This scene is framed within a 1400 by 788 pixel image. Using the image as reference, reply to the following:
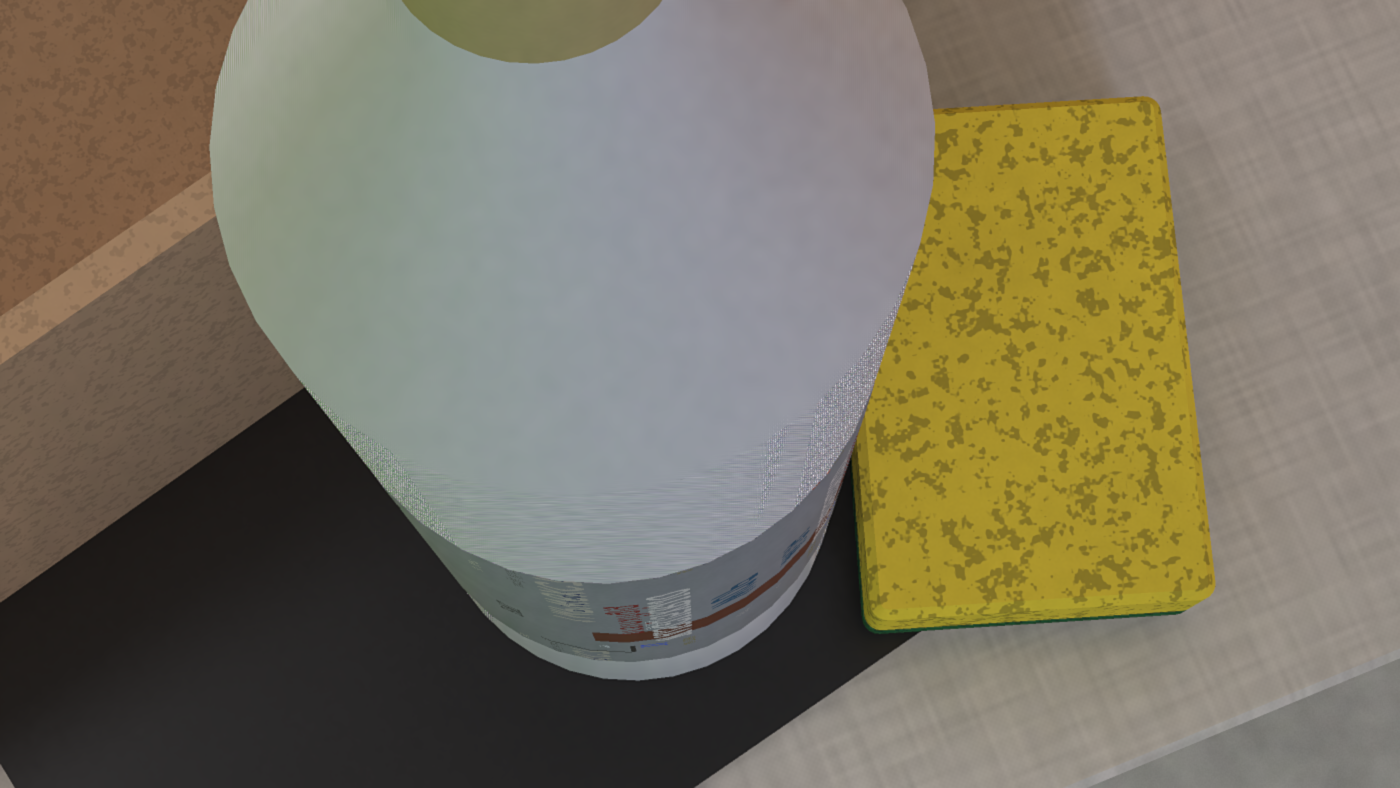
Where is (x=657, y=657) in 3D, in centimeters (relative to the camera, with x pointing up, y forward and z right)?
(-5.3, 44.5, -0.9)

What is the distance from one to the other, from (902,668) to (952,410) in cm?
6.0

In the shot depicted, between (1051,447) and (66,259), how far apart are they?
0.742 feet

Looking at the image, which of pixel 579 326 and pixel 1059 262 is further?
pixel 1059 262

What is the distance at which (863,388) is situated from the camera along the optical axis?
11.91 inches

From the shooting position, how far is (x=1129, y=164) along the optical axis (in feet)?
1.586

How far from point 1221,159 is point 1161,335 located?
2.46 inches

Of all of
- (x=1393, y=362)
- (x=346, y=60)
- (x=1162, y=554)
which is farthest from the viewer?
(x=1393, y=362)

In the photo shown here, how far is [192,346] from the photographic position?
434mm

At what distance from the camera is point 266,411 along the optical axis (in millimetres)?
499

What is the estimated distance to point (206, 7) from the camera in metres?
0.521

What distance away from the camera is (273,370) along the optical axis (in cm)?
47.8

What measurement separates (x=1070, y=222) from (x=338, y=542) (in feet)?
0.576

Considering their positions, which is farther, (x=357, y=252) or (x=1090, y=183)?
(x=1090, y=183)

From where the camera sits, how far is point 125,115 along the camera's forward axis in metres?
0.515

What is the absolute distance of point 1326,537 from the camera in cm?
49.6

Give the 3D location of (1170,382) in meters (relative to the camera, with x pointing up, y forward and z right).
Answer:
(0.002, 0.473, 0.100)
